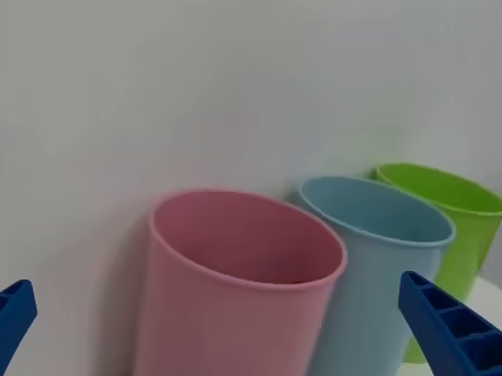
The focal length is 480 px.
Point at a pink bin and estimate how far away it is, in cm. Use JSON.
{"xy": [235, 336], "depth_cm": 34.4}
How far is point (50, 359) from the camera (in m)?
0.437
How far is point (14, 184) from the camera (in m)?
0.363
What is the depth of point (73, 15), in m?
0.346
